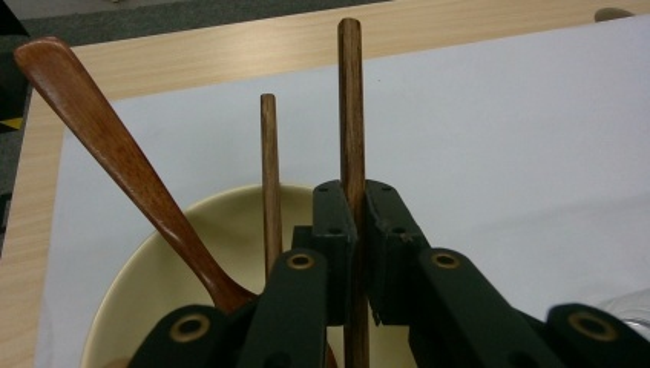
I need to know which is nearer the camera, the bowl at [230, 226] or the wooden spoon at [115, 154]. wooden spoon
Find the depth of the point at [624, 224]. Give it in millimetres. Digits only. 209
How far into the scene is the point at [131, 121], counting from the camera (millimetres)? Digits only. 235
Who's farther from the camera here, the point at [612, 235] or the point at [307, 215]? point at [612, 235]
